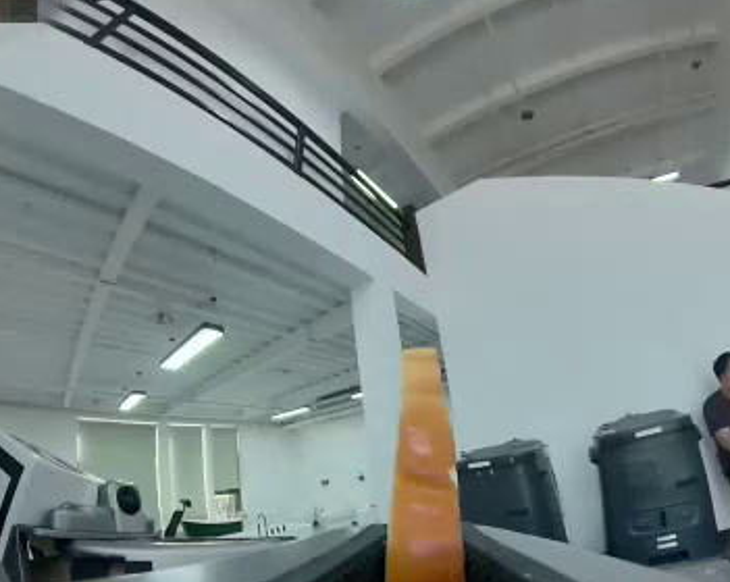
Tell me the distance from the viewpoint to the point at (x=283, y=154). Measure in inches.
about 96.2 in

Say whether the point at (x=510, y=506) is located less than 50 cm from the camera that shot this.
no

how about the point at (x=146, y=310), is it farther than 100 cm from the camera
yes

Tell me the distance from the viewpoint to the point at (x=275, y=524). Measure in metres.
about 3.412 m

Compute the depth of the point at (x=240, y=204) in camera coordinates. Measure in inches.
about 61.1 in

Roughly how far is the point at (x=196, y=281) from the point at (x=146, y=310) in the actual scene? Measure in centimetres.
about 69.7 cm

